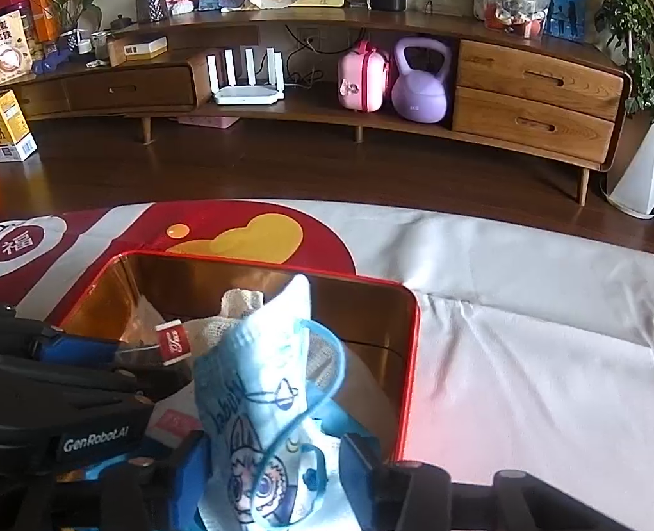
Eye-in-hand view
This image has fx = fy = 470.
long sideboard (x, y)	(530, 88)
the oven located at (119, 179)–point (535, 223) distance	no oven visible
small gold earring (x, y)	small gold earring not found
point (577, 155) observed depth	131cm
